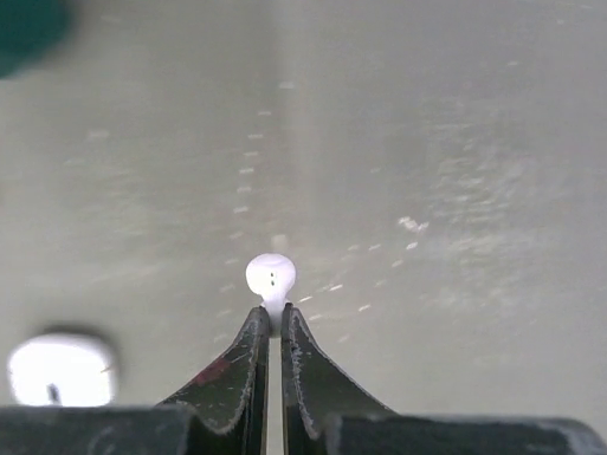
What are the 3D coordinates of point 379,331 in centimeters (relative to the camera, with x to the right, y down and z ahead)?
(3.9, 5.4, 24.1)

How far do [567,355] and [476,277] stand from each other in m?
0.06

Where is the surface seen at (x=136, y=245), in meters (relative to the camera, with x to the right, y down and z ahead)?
(-0.088, 0.009, 0.241)

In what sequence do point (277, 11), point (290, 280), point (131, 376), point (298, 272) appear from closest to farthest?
1. point (290, 280)
2. point (277, 11)
3. point (298, 272)
4. point (131, 376)

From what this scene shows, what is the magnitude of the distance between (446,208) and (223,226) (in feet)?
0.36

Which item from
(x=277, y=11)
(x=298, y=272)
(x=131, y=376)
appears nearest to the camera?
(x=277, y=11)

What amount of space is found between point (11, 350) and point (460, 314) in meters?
0.26

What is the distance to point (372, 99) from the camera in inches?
8.34

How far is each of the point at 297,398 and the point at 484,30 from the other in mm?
183

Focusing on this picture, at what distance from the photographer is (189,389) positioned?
0.08 metres

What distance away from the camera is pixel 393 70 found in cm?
20.8

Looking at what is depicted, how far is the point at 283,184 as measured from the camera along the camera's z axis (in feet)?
0.74

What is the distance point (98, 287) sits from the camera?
0.821 feet

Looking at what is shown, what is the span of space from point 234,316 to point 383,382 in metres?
0.09

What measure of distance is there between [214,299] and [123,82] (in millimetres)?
117

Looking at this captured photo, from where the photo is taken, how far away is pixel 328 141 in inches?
8.60

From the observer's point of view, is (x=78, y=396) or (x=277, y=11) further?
(x=78, y=396)

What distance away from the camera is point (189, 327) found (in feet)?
0.82

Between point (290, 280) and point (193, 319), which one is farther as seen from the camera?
point (193, 319)

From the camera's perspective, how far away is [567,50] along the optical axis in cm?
20.0

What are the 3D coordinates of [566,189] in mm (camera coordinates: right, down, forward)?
(119, -17, 214)

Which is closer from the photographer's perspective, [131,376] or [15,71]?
[15,71]

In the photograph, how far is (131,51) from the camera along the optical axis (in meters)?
0.22
